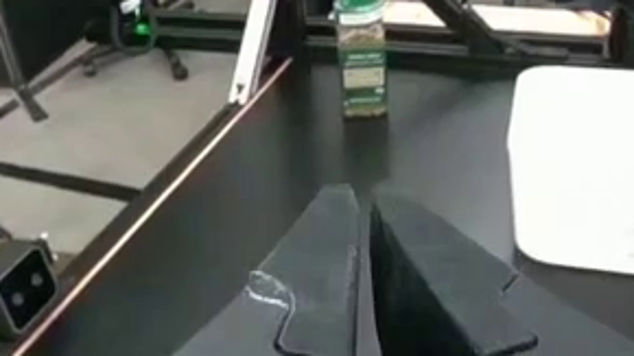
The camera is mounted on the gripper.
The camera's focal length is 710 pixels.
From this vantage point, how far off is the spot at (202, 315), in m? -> It's roughly 0.461 m from the lens.
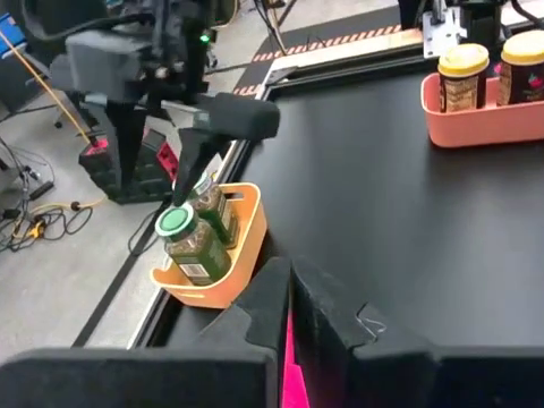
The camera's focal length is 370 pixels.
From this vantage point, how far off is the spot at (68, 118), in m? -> It's roughly 3.710 m from the lens.
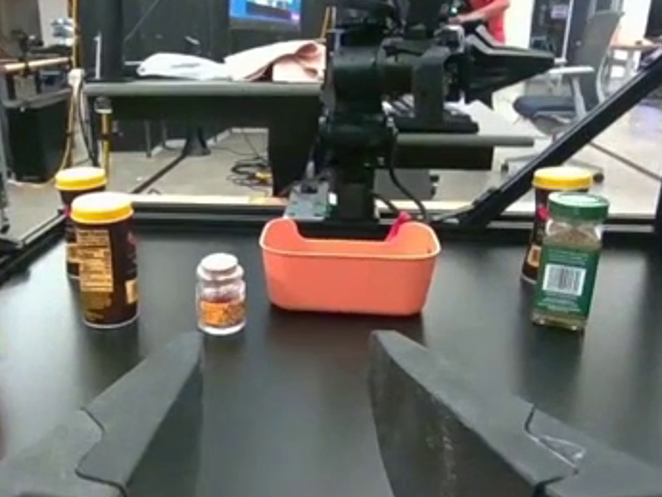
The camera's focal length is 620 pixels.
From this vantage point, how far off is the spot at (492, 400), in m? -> It's roughly 0.082 m from the lens.
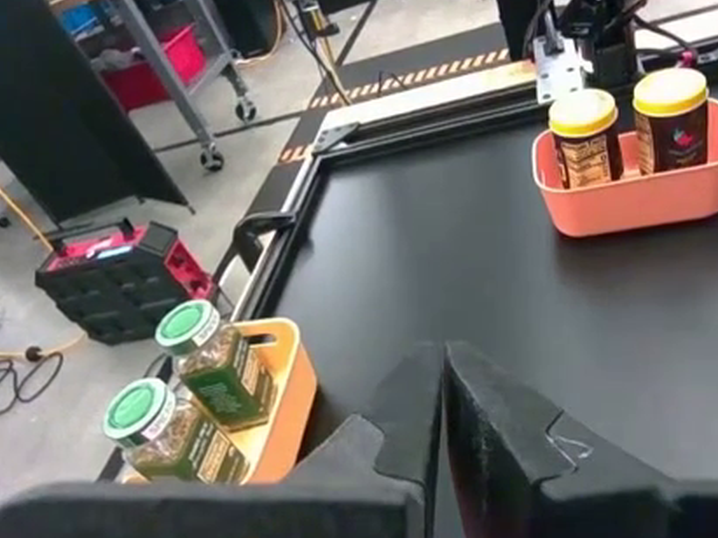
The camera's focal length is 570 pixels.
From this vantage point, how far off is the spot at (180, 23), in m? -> It's roughly 3.300 m from the lens.
